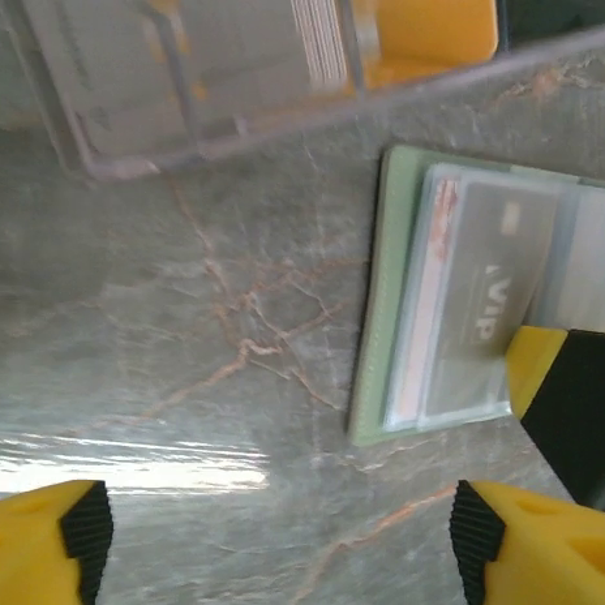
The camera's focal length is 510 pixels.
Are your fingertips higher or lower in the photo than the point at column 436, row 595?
The fingertips are higher in the photo.

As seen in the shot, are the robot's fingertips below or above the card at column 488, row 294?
In the shot, the robot's fingertips are below the card at column 488, row 294.

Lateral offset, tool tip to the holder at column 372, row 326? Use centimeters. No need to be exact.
3 centimetres to the right, more or less.

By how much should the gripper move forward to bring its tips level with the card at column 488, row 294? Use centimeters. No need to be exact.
Roughly 11 centimetres ahead of the tips.

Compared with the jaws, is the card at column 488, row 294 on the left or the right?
Right for the card at column 488, row 294.

